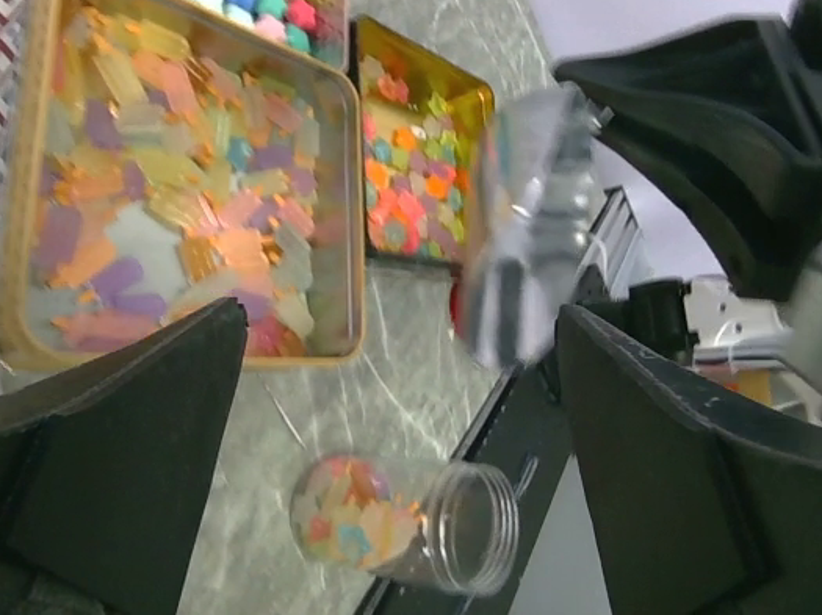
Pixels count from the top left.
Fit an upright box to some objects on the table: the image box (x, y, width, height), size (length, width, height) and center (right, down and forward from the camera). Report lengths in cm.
1. clear plastic jar: [290, 454, 228, 142], [7.2, 6.0, 11.3], [-0.6, 12.3, 36.7] cm

